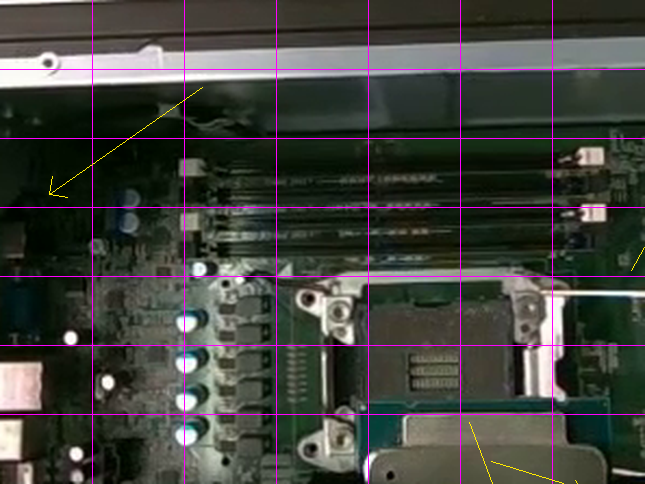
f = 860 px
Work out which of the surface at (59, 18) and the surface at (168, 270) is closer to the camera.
the surface at (59, 18)
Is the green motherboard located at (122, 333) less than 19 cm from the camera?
no
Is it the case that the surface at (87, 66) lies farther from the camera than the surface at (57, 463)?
no
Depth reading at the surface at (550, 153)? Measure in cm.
31.8 cm
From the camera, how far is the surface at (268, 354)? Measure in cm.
33.5 cm
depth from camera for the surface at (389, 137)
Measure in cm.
33.0 cm
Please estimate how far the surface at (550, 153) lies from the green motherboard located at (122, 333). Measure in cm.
17.8 cm
